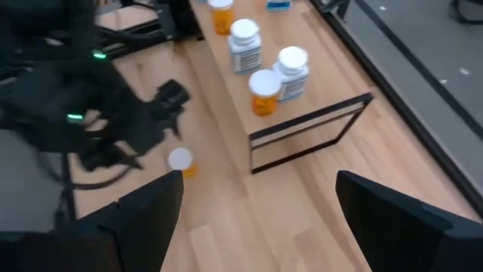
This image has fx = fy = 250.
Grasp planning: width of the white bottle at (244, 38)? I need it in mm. 48 millimeters.
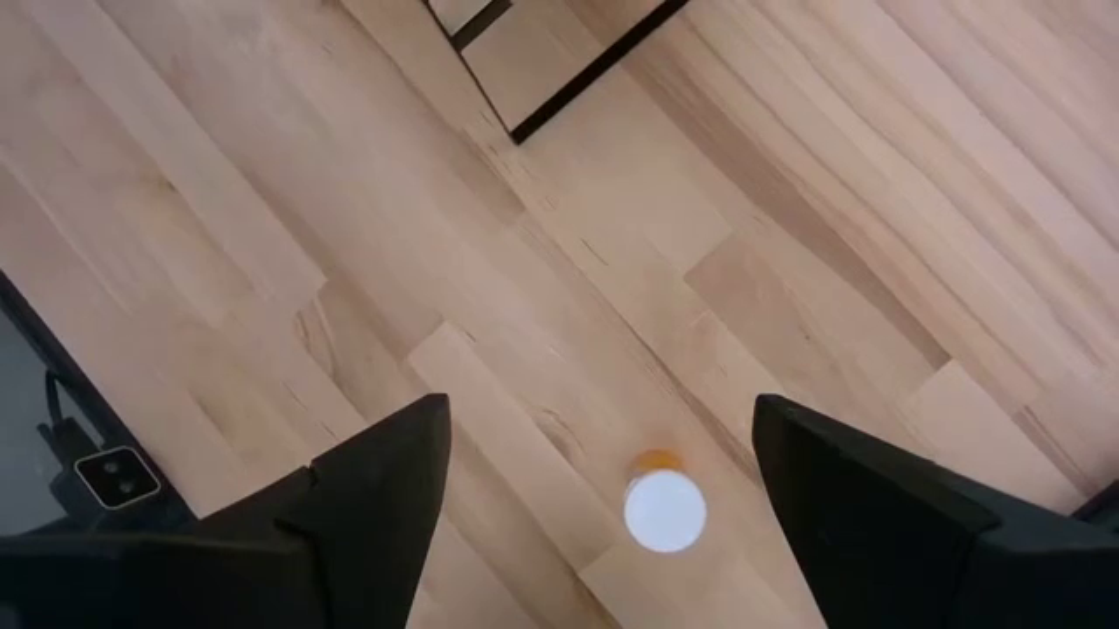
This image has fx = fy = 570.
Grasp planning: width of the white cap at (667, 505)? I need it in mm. 44 millimeters.
